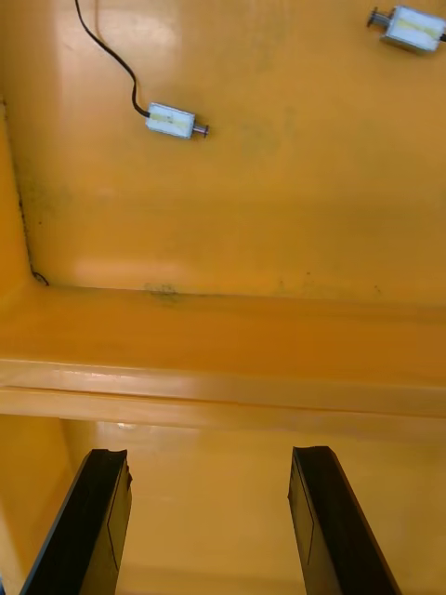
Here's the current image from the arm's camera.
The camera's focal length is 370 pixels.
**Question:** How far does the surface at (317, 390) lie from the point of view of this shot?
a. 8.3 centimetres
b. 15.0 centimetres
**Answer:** b

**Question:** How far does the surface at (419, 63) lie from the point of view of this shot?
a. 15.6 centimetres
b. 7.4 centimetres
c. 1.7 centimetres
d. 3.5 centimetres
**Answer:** a

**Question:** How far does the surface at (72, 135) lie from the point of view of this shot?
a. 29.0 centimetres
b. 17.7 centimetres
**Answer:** b

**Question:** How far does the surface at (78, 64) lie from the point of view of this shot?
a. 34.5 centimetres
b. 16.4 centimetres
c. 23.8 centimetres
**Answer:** b

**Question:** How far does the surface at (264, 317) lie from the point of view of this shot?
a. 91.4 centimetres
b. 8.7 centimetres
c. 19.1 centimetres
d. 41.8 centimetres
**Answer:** c

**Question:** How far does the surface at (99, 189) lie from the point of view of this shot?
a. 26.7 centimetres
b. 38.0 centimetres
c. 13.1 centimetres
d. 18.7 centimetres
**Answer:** d

